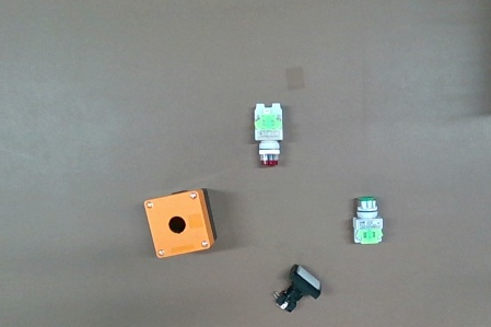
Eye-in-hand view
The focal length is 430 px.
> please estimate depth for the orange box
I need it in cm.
55.1 centimetres
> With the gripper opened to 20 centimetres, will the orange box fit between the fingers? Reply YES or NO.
YES
